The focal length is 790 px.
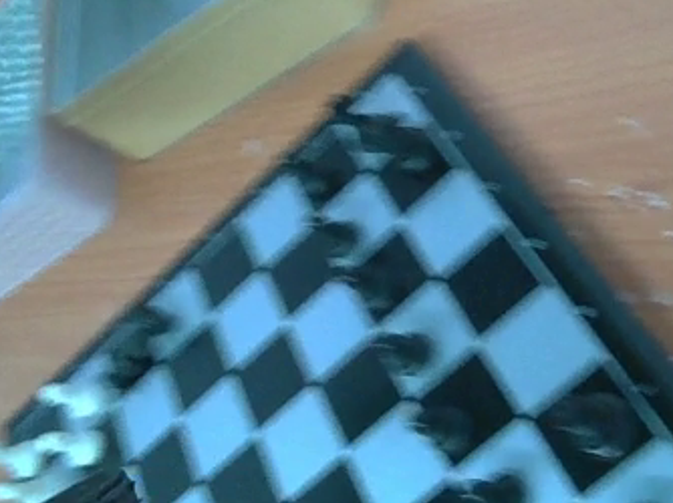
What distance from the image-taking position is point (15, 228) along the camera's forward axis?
1.460 ft

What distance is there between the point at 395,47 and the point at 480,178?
0.105 meters

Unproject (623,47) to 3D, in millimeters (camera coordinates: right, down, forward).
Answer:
(110, -79, 291)

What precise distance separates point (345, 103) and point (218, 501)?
0.170 metres

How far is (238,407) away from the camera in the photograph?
1.069 feet

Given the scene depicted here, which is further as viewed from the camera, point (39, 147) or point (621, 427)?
point (39, 147)

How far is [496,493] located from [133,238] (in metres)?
0.268

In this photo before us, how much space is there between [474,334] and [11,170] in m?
0.399

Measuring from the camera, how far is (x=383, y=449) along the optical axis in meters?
0.276

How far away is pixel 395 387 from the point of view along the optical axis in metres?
0.282

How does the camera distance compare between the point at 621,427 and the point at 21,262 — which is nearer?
the point at 621,427

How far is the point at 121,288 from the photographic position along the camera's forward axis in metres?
0.429

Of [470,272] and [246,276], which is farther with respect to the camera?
[246,276]

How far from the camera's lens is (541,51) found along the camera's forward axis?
31.5 centimetres

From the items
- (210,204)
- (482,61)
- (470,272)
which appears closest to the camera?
(470,272)

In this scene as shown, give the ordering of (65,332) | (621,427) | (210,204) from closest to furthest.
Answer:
(621,427), (210,204), (65,332)

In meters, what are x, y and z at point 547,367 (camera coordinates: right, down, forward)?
(0.068, 0.037, 0.249)

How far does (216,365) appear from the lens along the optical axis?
0.342 m

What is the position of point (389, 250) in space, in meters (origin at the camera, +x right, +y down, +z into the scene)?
(0.021, 0.000, 0.306)

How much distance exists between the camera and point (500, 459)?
0.248m

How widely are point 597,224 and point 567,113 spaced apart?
5.0 centimetres

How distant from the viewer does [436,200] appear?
0.301 m

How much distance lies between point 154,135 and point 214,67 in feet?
0.200
